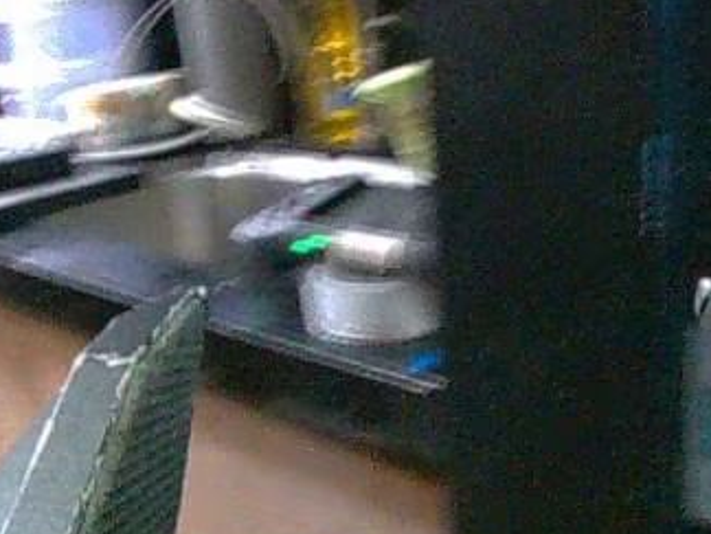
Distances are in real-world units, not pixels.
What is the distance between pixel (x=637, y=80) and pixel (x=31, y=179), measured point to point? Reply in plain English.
Between pixel (x=637, y=80) and pixel (x=31, y=179), the distance is 0.739 m.
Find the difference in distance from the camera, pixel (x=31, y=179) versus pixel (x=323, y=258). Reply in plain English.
The additional distance from the camera to pixel (x=31, y=179), beyond pixel (x=323, y=258), is 0.350 m.
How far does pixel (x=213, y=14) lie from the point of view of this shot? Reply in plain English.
The distance from the camera to pixel (x=213, y=14) is 1.090 m.
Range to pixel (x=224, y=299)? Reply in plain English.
Pixel (x=224, y=299) sits 0.545 m from the camera.
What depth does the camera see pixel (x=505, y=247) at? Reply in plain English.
Relative to the camera, pixel (x=505, y=247) sits at a depth of 0.291 m.
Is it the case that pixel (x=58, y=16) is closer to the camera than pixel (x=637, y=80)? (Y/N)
N
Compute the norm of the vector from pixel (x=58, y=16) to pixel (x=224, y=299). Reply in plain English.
The vector from pixel (x=58, y=16) to pixel (x=224, y=299) has a length of 0.791 m.
